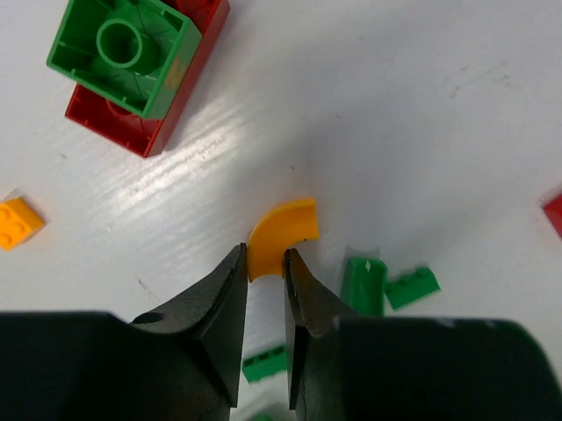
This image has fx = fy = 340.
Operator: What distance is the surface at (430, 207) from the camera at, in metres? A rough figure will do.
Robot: ~0.16 metres.
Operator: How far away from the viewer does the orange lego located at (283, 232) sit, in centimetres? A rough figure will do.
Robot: ~14 centimetres.
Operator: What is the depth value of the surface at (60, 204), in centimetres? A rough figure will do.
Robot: ~15 centimetres.
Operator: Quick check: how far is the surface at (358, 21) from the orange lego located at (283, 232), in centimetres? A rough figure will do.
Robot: ~9 centimetres.
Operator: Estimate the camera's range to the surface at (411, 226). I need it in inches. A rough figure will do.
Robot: ~6 inches.
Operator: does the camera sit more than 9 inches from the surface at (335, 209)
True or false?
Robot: False.
